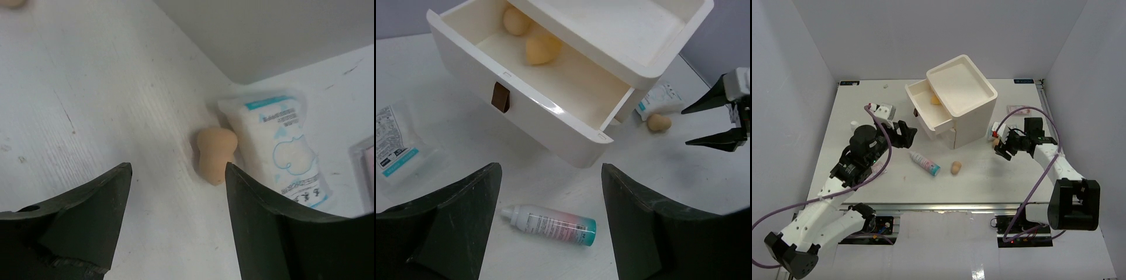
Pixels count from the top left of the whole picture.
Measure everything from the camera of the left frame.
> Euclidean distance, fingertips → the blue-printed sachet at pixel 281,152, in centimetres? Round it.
11 cm
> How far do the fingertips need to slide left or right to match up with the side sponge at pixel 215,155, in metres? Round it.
Right: 0.03 m
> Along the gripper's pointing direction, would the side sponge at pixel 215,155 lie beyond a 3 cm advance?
Yes
